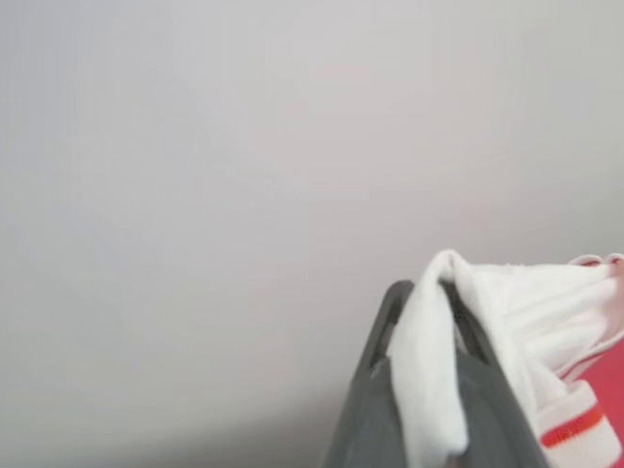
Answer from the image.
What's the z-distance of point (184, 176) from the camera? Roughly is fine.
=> Looks like 36 cm.
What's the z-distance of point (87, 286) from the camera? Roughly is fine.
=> Looks like 39 cm.
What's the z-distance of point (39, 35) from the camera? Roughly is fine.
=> Looks like 29 cm.
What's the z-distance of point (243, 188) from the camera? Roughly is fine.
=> Looks like 38 cm.
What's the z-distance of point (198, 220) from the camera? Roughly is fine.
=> Looks like 38 cm.
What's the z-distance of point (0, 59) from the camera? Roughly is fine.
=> Looks like 29 cm.
